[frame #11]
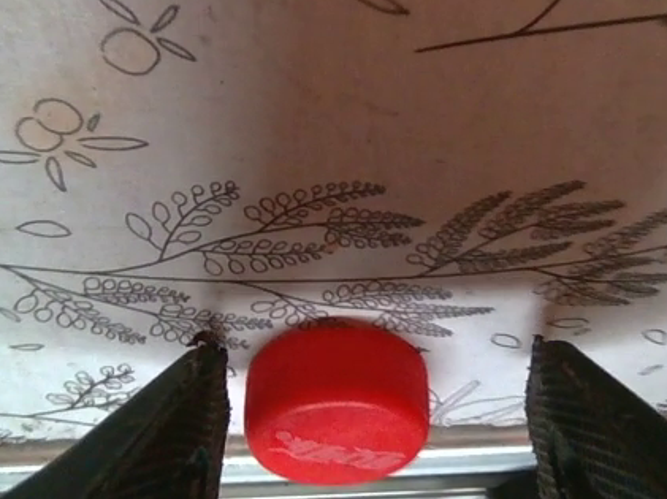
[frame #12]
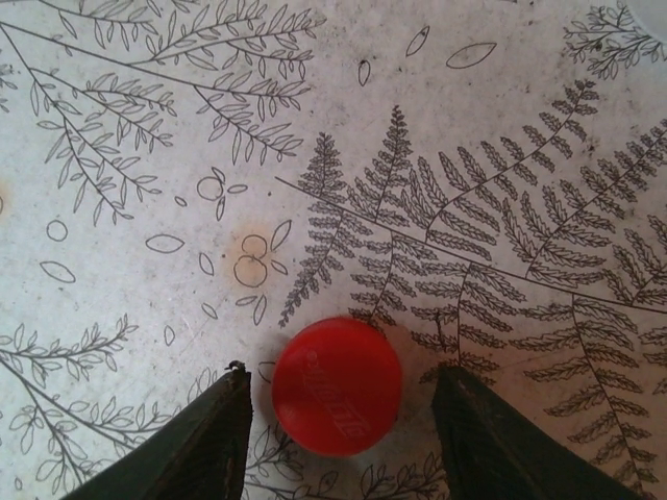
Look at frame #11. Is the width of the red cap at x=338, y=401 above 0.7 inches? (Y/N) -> Y
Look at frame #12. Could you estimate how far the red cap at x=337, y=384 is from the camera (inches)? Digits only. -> 3.6
